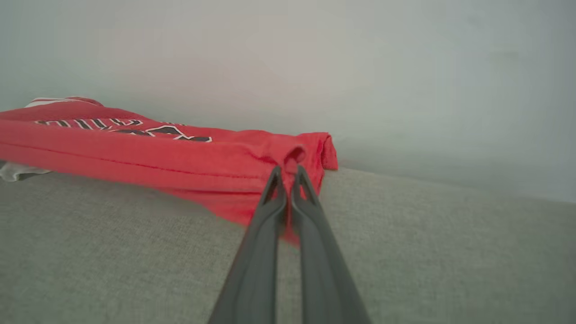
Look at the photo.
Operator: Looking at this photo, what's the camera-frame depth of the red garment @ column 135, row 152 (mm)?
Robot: about 157 millimetres
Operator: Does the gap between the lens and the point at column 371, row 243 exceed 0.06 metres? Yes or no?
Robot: yes
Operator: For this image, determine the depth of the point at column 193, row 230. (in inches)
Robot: about 6.3 inches
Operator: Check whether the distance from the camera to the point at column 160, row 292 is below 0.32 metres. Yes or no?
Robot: yes
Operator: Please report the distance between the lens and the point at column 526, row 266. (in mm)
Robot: about 144 millimetres
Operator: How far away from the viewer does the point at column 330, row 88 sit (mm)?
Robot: about 283 millimetres
